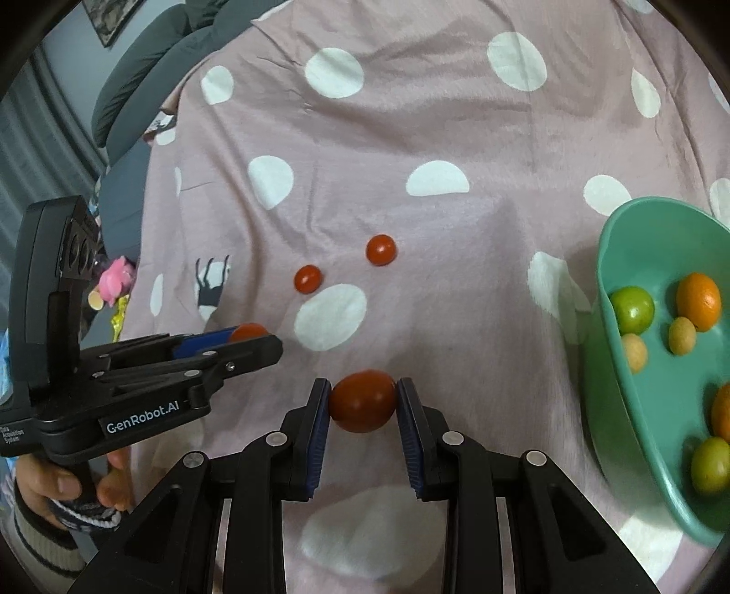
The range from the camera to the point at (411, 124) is 25 cm.
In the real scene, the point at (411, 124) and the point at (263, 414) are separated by 31 cm, point to point.
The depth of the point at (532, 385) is 12 cm.
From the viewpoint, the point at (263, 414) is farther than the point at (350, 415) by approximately 10 cm.
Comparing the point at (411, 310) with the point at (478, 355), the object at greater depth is the point at (411, 310).
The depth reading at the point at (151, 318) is 37 cm.
